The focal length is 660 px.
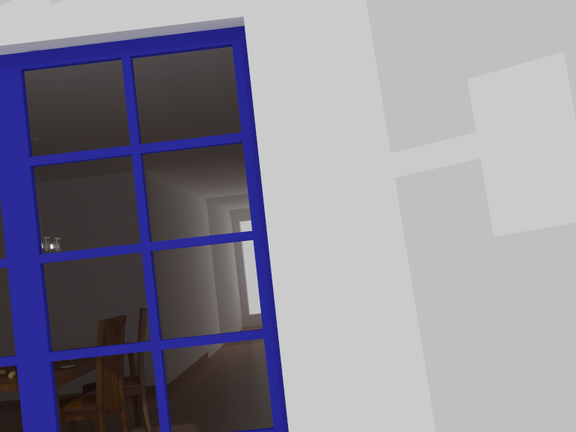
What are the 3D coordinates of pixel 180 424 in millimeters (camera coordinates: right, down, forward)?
(-943, 1822, 5750)

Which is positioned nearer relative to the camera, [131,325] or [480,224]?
[480,224]

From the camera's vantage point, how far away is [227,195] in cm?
1101

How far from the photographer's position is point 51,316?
7460 millimetres

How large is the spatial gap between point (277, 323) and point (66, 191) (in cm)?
595

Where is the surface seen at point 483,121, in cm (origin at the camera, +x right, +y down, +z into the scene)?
(63, -31, 214)

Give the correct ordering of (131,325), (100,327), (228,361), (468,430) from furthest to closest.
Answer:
(228,361)
(131,325)
(100,327)
(468,430)

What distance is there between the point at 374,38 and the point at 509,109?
496mm

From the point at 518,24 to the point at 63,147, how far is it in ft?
14.7

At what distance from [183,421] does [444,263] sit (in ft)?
14.1

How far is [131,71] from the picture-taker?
2.31 metres

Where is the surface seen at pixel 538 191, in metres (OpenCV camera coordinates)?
(0.81, -0.08, 2.12)

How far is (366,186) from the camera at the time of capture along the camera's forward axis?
215 cm

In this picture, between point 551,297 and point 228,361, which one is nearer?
point 551,297

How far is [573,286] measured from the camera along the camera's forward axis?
2.10 meters

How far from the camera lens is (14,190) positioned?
2.30m

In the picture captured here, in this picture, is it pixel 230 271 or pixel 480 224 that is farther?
pixel 230 271

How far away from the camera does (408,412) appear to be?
210 centimetres

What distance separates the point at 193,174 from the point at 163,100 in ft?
12.0

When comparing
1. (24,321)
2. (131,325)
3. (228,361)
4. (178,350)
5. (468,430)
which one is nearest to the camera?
(468,430)

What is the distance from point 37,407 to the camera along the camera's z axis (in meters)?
2.25

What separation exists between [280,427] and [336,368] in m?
0.30

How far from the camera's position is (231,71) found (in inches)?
159
